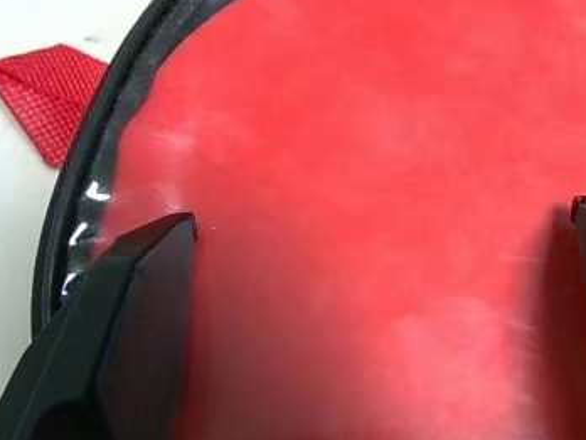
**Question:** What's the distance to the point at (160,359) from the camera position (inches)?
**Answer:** Around 4.0 in

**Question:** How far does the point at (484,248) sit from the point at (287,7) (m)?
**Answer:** Around 0.062 m

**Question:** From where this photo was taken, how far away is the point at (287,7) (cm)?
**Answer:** Around 13.5 cm

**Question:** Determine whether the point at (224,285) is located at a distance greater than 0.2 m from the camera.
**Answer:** No

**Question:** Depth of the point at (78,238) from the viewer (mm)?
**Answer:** Around 123 mm

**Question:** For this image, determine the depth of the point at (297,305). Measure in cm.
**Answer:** Around 11.8 cm

